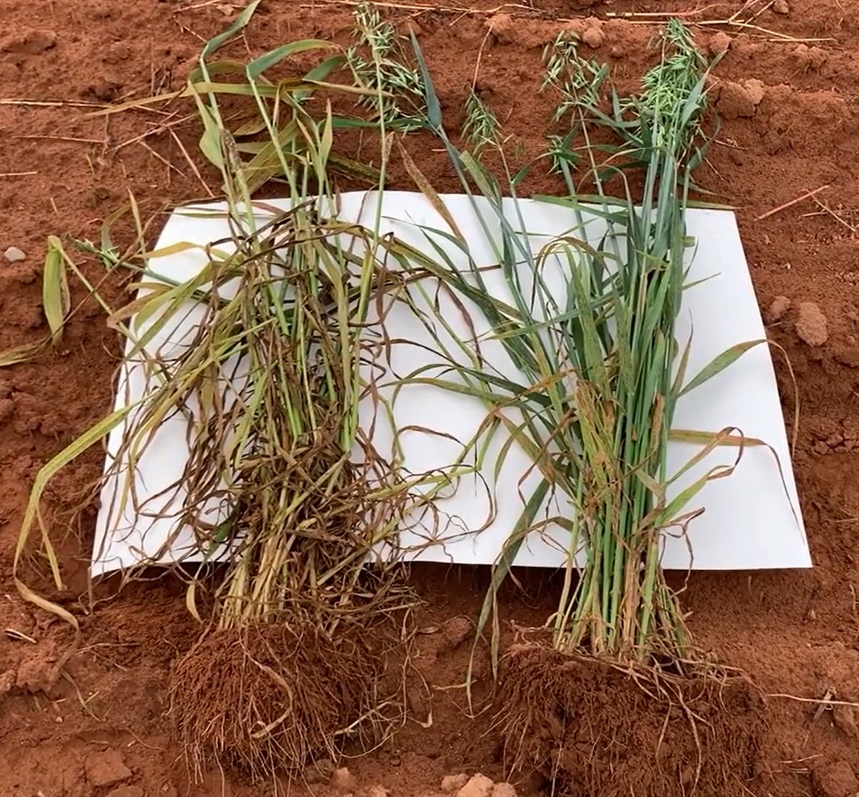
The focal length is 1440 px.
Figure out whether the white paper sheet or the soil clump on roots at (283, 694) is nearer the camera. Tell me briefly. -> The soil clump on roots, by the look of it.
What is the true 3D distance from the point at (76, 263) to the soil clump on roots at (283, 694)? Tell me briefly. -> Straight line: 0.52 meters.
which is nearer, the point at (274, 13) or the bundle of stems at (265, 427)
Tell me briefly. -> The bundle of stems at (265, 427).
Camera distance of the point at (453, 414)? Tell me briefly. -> Somewhere near 1.46 meters.
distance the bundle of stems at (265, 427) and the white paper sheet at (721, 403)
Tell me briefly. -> 0.47 meters or so.
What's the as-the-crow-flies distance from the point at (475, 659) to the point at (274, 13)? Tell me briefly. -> Roughly 0.78 meters.
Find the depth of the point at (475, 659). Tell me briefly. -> Somewhere near 1.37 meters.
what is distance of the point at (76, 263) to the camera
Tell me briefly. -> The depth is 1.49 meters.
